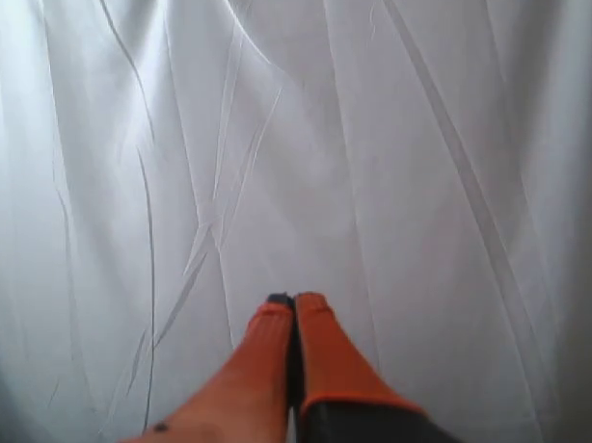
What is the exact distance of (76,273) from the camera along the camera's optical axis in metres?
0.890

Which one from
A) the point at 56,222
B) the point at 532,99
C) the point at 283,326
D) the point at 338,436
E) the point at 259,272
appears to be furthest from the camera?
the point at 56,222

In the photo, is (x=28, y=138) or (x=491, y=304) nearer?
(x=491, y=304)

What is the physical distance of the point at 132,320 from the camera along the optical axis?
0.871 metres

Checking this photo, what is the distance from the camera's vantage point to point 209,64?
81.4 centimetres

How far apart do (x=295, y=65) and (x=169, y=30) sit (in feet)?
0.789

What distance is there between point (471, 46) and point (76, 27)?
0.690m

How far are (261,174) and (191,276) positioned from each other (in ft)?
0.724

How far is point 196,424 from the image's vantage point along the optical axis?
6.6 centimetres

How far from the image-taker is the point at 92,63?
2.846 ft

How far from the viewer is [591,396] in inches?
28.60

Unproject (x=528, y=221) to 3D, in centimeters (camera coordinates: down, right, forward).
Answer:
(-0.1, 35.4, 72.8)

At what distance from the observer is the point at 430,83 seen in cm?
73.7

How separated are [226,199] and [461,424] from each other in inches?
20.56

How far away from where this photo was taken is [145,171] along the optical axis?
0.855m

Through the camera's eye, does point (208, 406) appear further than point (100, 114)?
No

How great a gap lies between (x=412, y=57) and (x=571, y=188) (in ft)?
1.007

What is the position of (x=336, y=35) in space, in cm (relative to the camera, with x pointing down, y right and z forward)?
(-30.3, 6.5, 76.1)

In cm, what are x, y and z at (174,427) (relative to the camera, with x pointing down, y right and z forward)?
(2.8, -1.7, 6.7)

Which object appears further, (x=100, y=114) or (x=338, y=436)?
(x=100, y=114)

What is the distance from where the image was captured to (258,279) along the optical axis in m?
0.818

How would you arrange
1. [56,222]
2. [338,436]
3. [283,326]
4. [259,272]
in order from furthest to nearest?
[56,222] > [259,272] > [283,326] > [338,436]

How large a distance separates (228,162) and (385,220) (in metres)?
0.285
